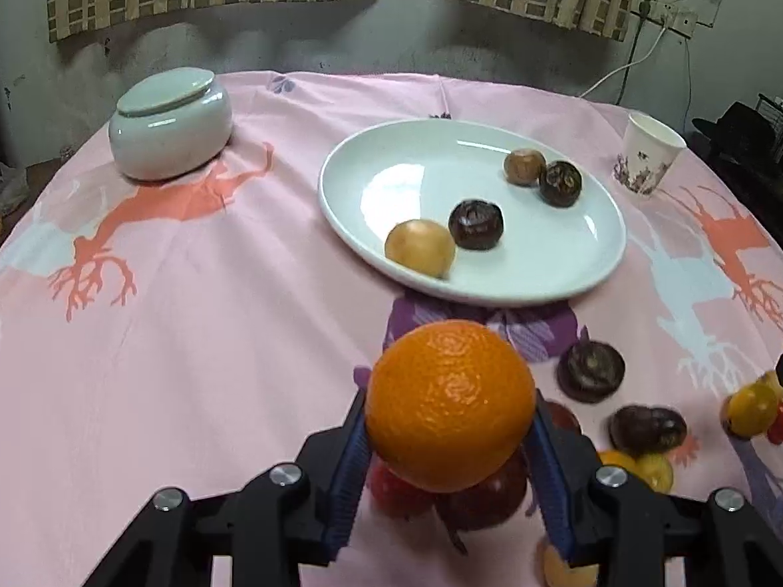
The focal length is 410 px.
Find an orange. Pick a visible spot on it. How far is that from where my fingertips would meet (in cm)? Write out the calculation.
Where the fingertips would meet: at (446, 399), depth: about 13.1 cm
Orange: at (450, 403), depth: about 9.1 cm
Ahead = object depth - fingertip depth = 9.1 - 13.1 = -4.0 cm
Right of the fingertips: about 0.1 cm
Down from the fingertips: about -0.9 cm
Distance = sqrt(ahead^2 + right^2 + down^2) = sqrt((-4.0)^2 + 0.1^2 + (-0.9)^2) = 4.1 cm
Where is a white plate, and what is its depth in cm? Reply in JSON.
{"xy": [547, 277], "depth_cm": 30.1}
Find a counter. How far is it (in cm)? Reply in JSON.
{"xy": [181, 350], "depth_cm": 20.7}
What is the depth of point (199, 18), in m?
0.71
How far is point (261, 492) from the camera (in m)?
0.07
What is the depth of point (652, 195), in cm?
43.4
